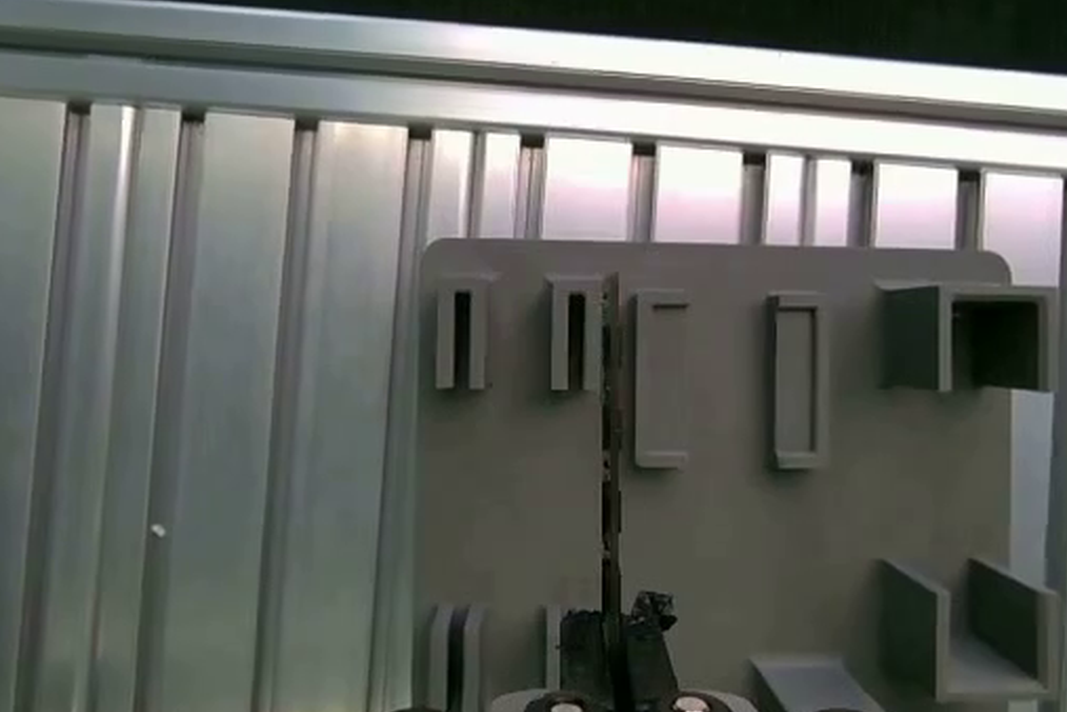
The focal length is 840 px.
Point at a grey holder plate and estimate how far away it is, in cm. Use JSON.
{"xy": [819, 430], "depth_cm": 27.4}
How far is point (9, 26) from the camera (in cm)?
28.3
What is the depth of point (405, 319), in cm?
28.9
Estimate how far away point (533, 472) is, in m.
0.283
